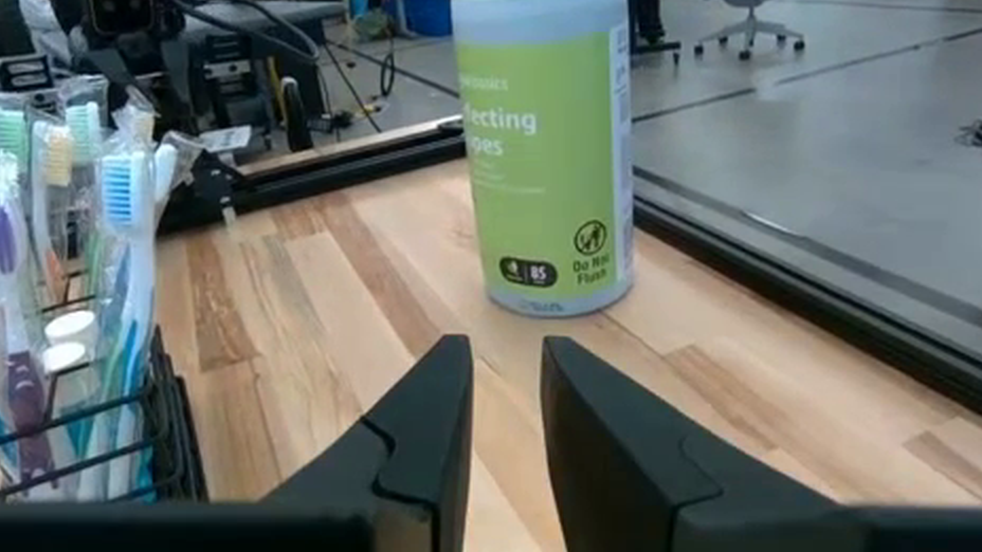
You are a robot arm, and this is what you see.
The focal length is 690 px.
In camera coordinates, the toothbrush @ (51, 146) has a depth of 31.8 centimeters.
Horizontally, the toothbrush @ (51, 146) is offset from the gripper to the left.
